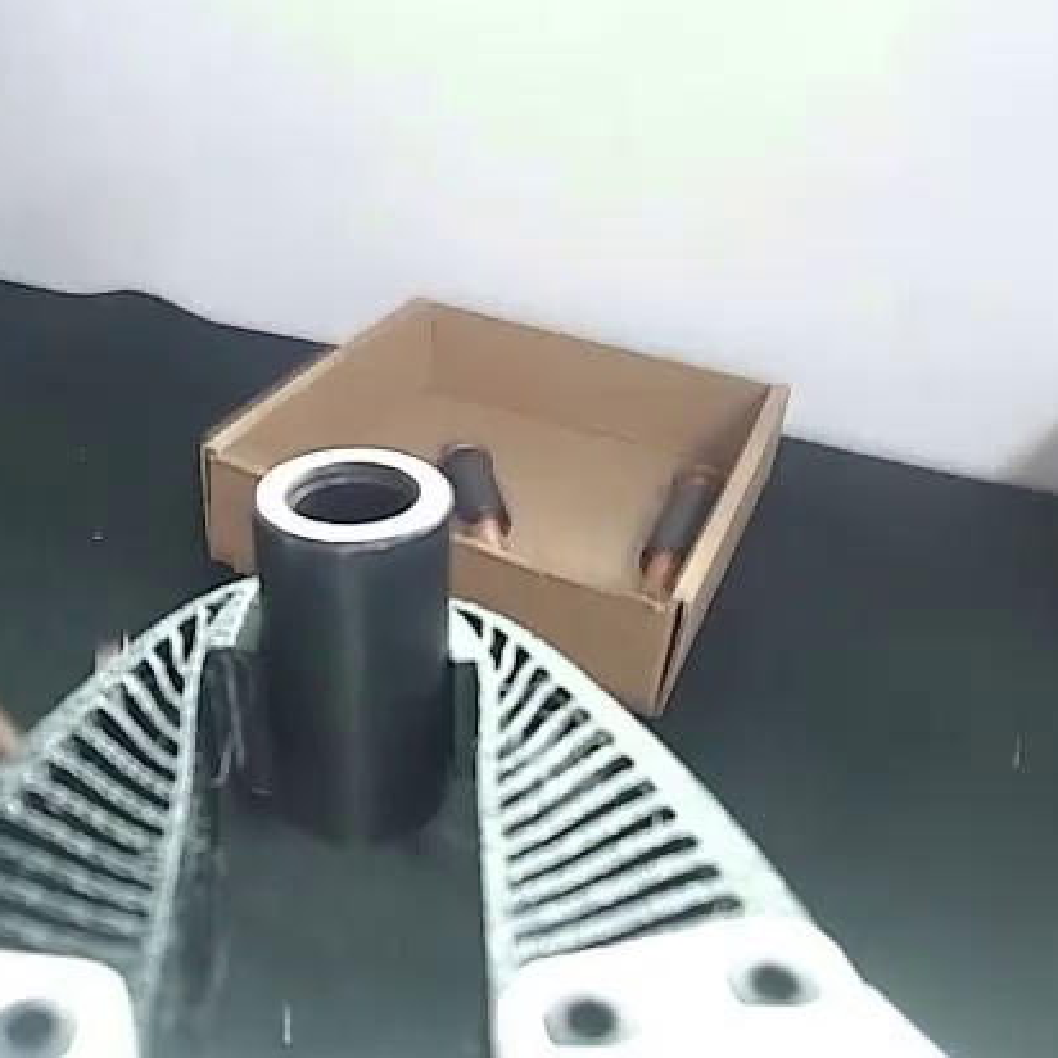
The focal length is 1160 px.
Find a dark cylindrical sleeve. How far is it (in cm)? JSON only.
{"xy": [353, 599], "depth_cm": 11.3}
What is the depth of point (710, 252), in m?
0.466
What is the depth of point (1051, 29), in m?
0.389
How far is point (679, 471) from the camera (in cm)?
45.7
